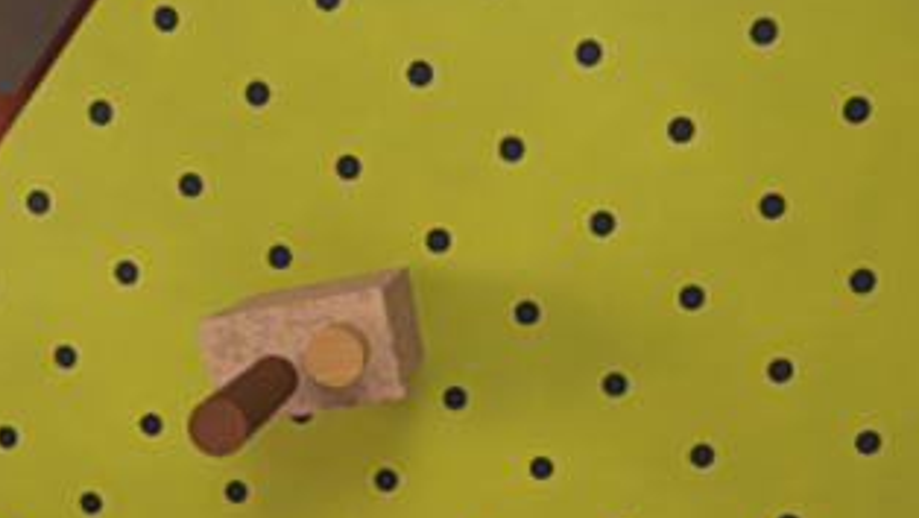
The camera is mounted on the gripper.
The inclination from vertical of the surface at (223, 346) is 90 degrees.
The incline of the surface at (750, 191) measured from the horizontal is 0 degrees.
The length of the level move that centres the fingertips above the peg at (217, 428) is 6 cm.
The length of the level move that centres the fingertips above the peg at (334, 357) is 4 cm.
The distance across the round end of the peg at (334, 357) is 2 cm.
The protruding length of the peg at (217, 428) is 6 cm.
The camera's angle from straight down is 6 degrees.
